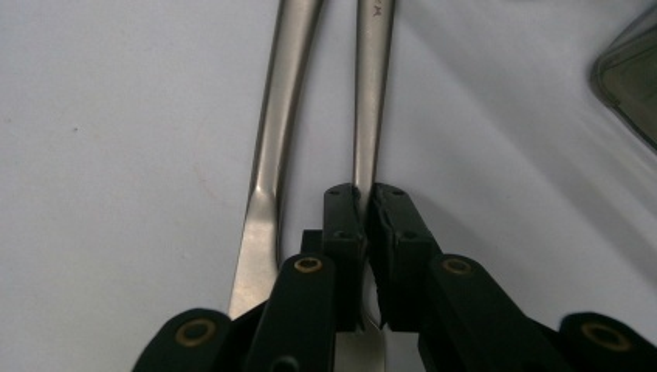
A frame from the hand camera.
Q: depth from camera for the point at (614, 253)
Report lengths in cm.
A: 10.7
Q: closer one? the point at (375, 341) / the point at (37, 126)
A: point at (375, 341)
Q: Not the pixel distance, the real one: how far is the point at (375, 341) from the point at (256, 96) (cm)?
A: 8.2
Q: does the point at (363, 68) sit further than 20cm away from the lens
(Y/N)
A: N.
